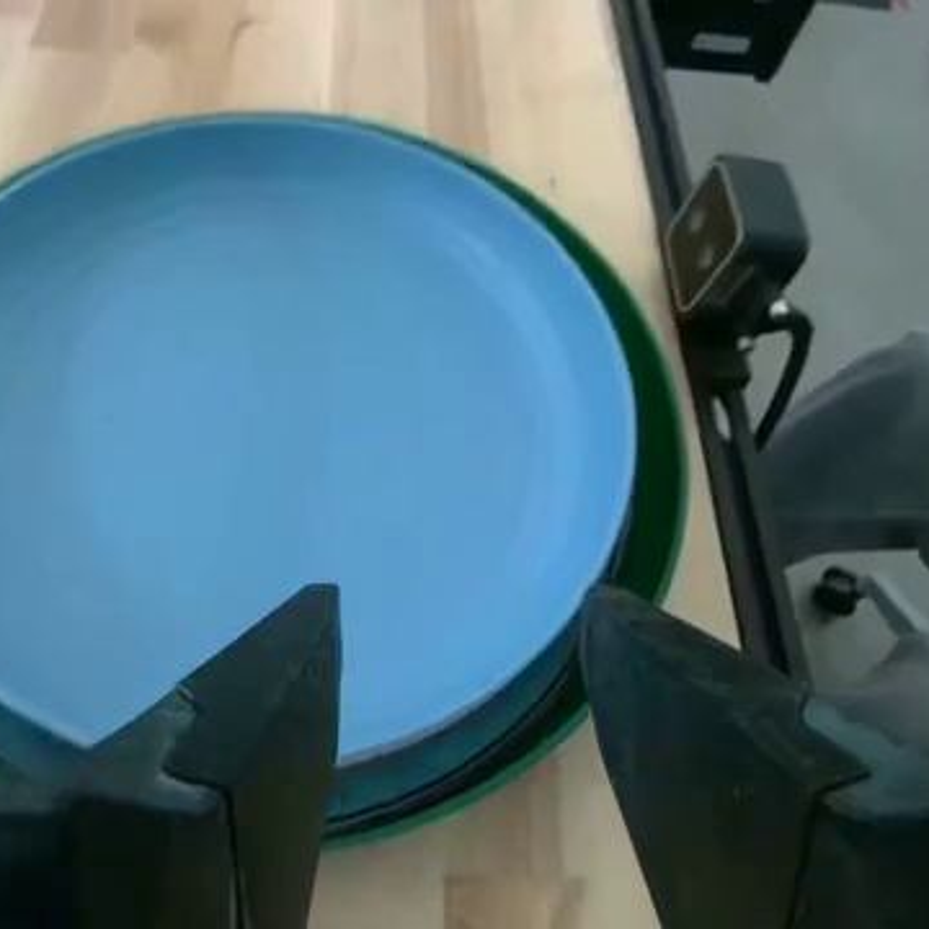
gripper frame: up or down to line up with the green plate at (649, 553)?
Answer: down
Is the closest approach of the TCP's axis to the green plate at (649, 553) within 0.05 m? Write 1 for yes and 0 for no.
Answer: 0
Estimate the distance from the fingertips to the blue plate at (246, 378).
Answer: 0.157 m
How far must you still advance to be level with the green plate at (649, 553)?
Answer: 0.119 m
